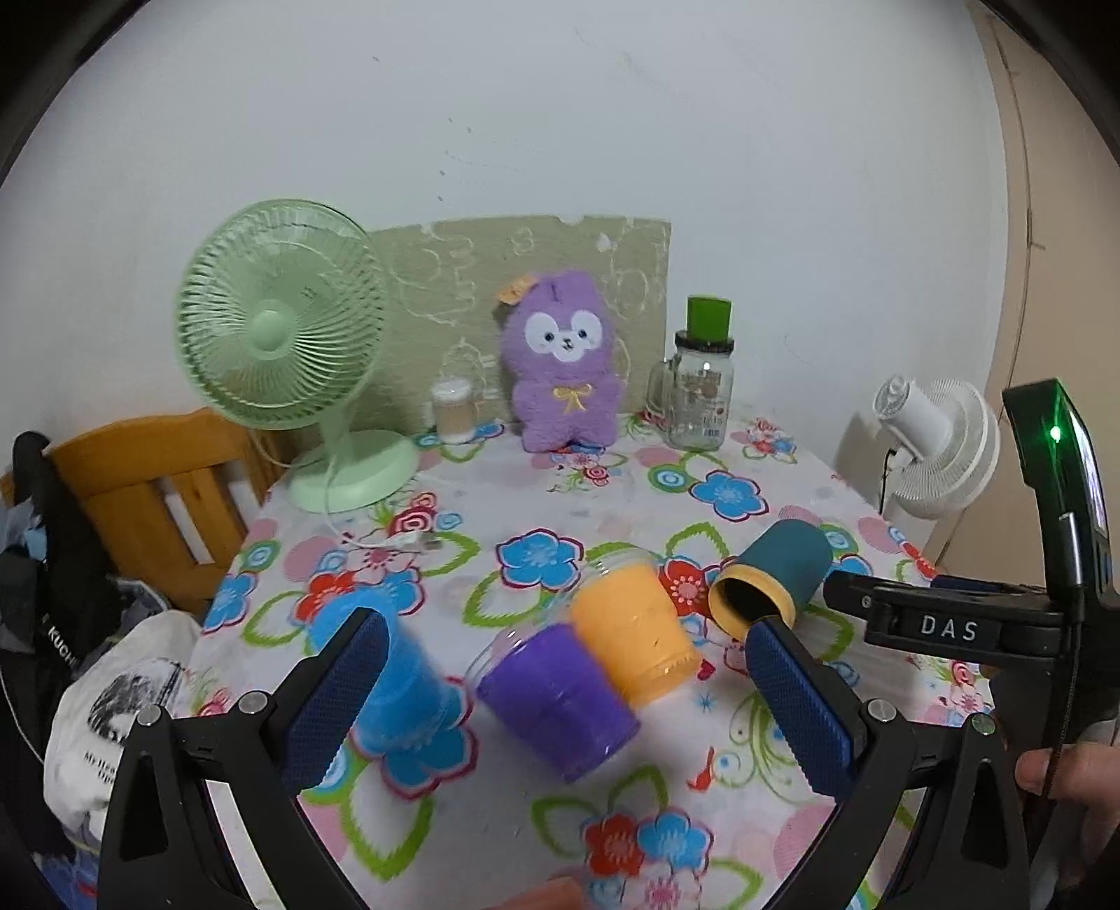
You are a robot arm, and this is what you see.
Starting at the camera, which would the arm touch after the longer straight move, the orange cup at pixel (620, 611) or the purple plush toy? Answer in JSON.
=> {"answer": "the purple plush toy"}
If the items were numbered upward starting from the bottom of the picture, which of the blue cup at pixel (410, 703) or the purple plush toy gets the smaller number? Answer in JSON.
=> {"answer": "the blue cup"}
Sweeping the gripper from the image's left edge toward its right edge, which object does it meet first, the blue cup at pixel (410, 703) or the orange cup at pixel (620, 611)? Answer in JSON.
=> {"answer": "the blue cup"}
